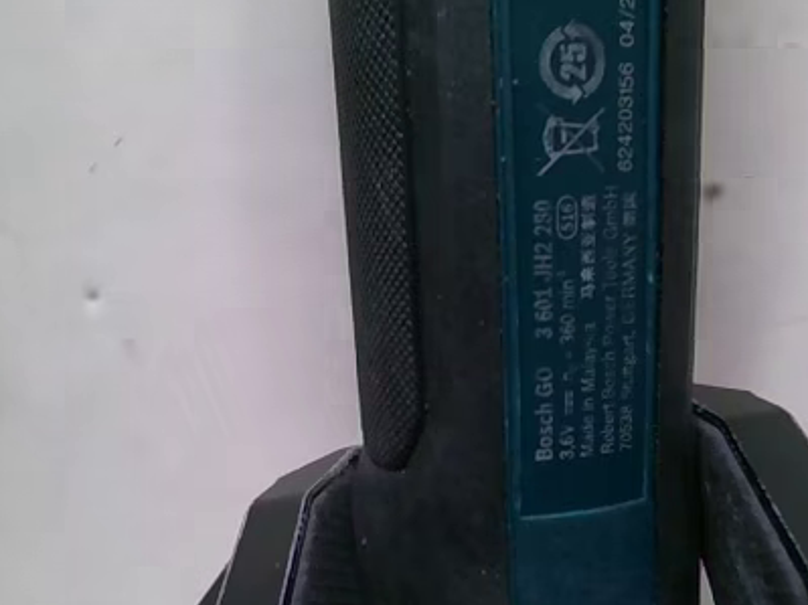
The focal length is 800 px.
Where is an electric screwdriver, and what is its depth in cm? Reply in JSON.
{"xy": [519, 55], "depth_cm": 6.4}
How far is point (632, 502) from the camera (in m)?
0.076
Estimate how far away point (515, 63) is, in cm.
6.5
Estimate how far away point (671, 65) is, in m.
0.068
